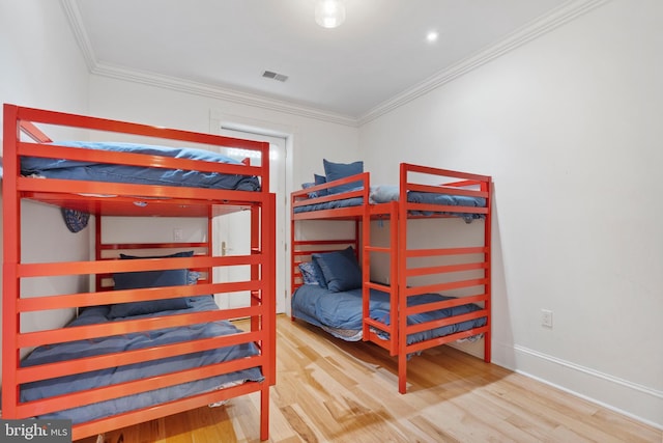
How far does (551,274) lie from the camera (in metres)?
2.13

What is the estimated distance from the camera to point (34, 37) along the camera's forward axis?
62.4 inches

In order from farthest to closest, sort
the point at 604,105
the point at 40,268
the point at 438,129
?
1. the point at 438,129
2. the point at 604,105
3. the point at 40,268

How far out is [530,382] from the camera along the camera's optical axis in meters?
2.14

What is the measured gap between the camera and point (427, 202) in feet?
7.01

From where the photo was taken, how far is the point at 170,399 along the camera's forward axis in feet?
4.54

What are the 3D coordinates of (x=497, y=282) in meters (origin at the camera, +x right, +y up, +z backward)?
(1.32, -0.48, -2.45)

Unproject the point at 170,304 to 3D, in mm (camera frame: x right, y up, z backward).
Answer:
(-1207, -621, -2318)

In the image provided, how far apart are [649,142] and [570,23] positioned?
0.94 meters

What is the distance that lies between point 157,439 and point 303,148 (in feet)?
9.86

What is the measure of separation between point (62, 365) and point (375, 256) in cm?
303

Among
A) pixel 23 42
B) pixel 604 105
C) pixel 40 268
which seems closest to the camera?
pixel 40 268

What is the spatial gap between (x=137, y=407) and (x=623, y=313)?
2.59 metres

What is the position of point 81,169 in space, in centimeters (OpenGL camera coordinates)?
(-100, 21, -124)

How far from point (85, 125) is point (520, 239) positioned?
267 centimetres

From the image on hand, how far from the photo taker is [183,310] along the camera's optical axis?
2.32 meters

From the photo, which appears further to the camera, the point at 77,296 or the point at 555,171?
the point at 555,171

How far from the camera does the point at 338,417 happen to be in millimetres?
1727

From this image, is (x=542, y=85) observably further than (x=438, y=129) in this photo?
No

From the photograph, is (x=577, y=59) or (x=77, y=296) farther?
(x=577, y=59)

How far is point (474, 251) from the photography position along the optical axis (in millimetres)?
2385

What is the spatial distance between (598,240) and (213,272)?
3.18 metres

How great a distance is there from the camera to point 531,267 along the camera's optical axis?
7.36 feet
